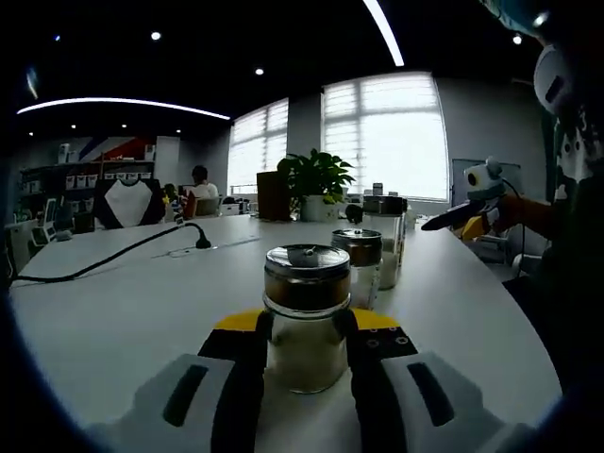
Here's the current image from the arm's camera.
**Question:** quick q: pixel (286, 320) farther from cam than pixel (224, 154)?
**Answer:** No

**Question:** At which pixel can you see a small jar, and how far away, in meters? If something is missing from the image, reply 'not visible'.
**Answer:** (305, 315), 0.08 m

